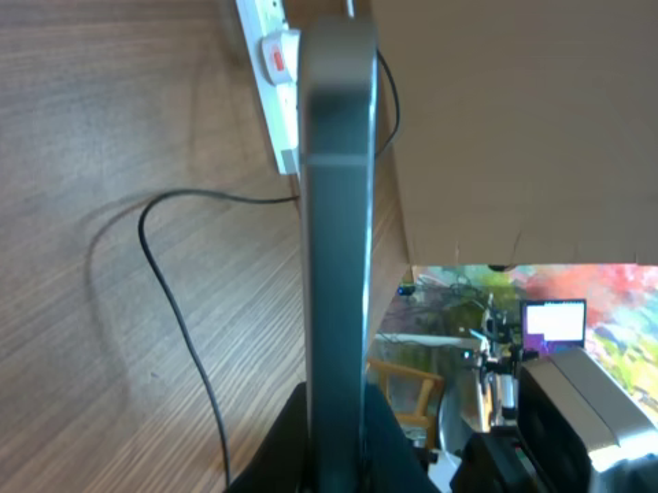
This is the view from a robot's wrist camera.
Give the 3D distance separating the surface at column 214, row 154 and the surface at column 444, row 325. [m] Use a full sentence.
Measured point to point, the surface at column 214, row 154 and the surface at column 444, row 325 are 2.121 m apart.
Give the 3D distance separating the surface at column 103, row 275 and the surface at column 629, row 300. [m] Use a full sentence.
Measured point to point, the surface at column 103, row 275 and the surface at column 629, row 300 are 2.673 m apart.
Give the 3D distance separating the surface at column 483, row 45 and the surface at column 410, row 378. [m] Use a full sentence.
Measured point to point, the surface at column 483, row 45 and the surface at column 410, row 378 are 1.535 m apart.
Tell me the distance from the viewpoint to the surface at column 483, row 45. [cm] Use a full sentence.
Looking through the camera, the surface at column 483, row 45 is about 72.3 cm away.
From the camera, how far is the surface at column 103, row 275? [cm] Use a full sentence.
The estimated depth of the surface at column 103, row 275 from the camera is 31.5 cm.
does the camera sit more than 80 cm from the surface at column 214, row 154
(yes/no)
no
